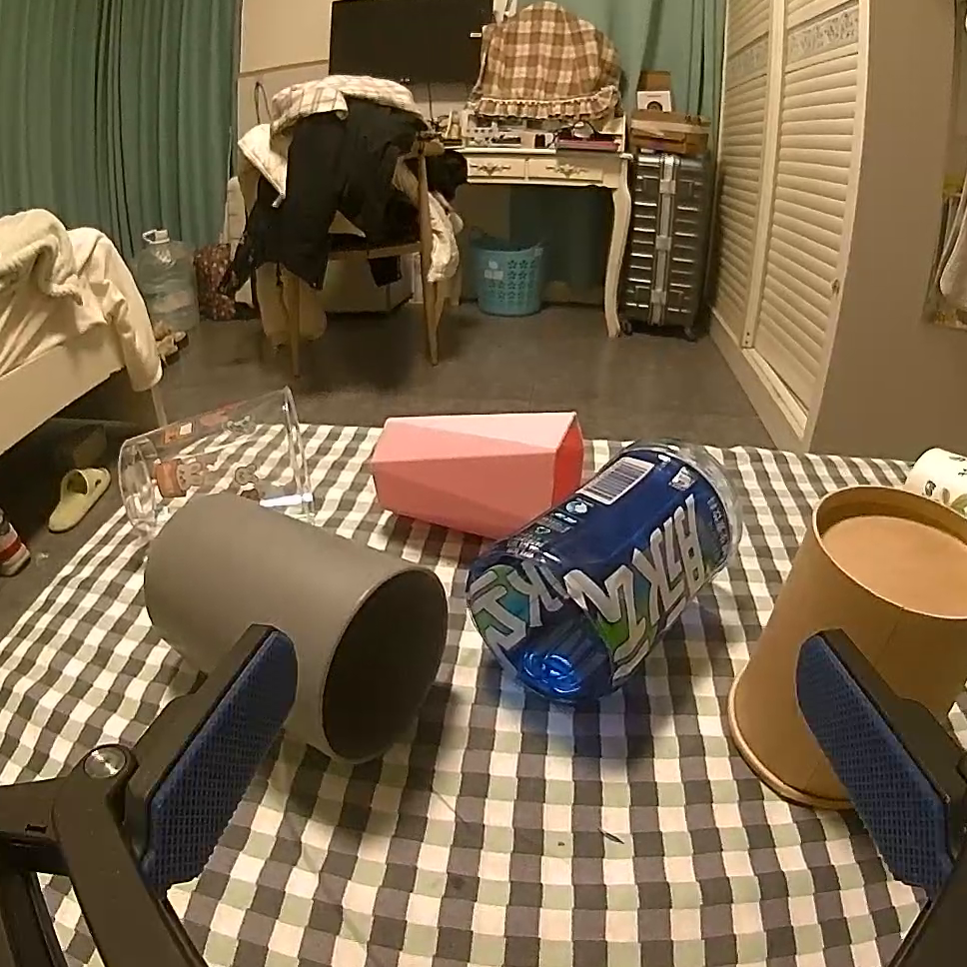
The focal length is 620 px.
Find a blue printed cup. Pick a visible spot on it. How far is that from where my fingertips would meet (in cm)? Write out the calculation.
Where the fingertips would meet: pixel (543, 618), depth ≈ 13.1 cm
Blue printed cup: pixel (607, 573), depth ≈ 19.6 cm
Ahead = object depth - fingertip depth = 19.6 - 13.1 = 6.5 cm
Right of the fingertips ≈ 2.1 cm
Down from the fingertips ≈ 0.2 cm
Straight-line distance = √(ahead² + right² + down²) = √(6.5² + 2.1² + 0.2²) = 6.8 cm
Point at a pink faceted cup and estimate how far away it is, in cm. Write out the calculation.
Pixel: (478, 468)
Edges: (475, 413), (479, 536)
Size in pixels = √((479 - 475)² + (536 - 413)²) = 123 px
Real size ≈ 6.0 cm
Depth = focal length × real size / size in pixels = 620 × 6.0 / 123 = 30.2 cm
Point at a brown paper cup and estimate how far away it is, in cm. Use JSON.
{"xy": [878, 632], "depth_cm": 15.2}
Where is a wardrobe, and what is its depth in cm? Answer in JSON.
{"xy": [818, 173], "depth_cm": 134.4}
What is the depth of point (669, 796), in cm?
18.6
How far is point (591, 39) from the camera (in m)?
2.14
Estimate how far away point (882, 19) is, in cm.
84.1
